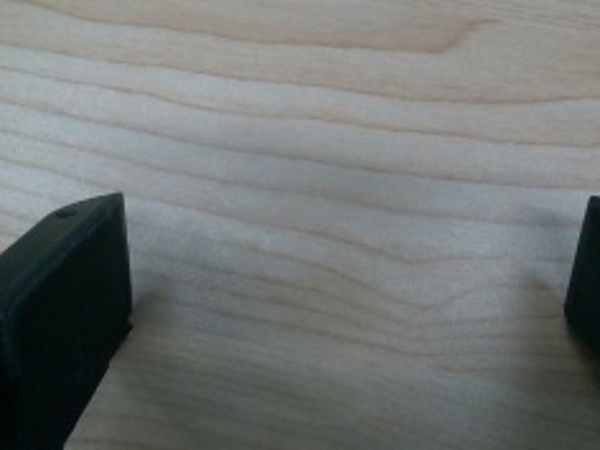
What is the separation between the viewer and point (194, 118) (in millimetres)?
122

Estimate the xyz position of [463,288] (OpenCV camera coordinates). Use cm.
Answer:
(3.1, 1.2, 10.5)

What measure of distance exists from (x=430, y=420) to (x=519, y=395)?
0.016 m

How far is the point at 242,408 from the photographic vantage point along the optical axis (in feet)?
0.315

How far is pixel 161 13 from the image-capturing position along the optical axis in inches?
5.31

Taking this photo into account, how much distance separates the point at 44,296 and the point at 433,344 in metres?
0.066

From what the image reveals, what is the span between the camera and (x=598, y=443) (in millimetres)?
94

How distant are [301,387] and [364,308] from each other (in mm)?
18

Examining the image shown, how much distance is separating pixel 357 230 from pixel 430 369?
0.030m

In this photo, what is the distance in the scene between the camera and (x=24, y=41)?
13.1 centimetres

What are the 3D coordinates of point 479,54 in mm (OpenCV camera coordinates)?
(42, -40, 129)

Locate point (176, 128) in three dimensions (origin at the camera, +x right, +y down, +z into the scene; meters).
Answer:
(-0.027, -0.021, 0.121)

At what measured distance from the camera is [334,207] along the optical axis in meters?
0.112

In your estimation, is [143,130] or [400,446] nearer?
[400,446]

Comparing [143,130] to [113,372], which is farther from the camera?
[143,130]

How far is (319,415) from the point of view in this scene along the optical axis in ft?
0.314

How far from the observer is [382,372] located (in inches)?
3.89

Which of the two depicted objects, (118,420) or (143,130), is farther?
(143,130)

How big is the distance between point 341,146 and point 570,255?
5.0 centimetres

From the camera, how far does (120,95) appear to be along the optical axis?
124 millimetres

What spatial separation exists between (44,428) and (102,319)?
1.8 centimetres
